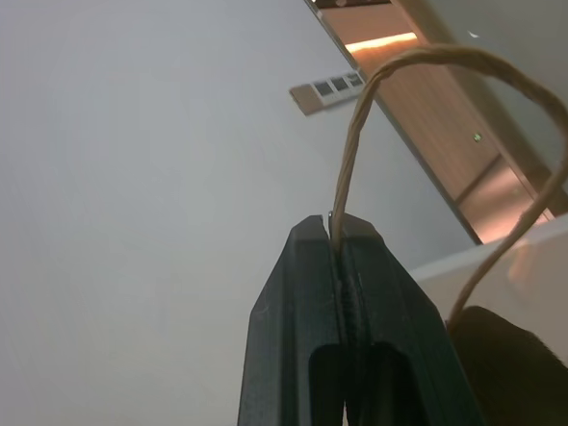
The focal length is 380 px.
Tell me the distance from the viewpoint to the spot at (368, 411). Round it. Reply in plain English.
Depth: 6 centimeters.
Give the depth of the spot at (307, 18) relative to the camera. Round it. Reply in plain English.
Approximately 113 centimeters.
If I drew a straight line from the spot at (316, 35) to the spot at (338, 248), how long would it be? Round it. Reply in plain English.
Roughly 117 centimeters in a straight line.
